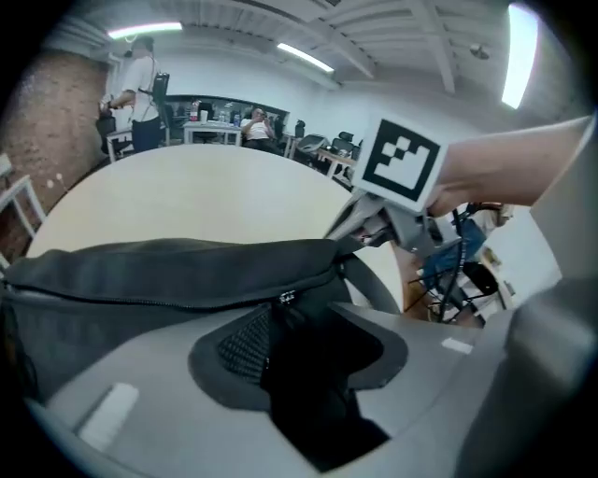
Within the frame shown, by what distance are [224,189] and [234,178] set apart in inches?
3.01

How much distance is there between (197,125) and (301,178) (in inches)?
76.14

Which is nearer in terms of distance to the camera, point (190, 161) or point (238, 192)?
point (238, 192)

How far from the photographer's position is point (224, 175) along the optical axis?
362 millimetres

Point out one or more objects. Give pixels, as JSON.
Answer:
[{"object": "zipper slider", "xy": [287, 297]}]

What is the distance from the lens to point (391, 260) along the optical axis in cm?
27.1

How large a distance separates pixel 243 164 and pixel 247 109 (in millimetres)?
3927

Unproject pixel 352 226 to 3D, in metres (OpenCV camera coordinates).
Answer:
(0.062, -0.012, 0.160)

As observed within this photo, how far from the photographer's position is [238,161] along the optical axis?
48.4 cm

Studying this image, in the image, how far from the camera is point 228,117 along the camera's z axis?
4.978 feet

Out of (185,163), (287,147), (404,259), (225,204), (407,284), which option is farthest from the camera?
(287,147)

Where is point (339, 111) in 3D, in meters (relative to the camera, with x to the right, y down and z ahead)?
(1.008, -3.173, 2.815)

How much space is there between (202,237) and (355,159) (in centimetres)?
313.3

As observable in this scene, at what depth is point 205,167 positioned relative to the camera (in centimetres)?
37.4

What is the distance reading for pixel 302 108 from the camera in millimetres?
3261

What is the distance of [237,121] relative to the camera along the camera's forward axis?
155.1 cm

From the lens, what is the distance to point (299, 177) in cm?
50.5

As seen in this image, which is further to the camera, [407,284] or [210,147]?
[407,284]
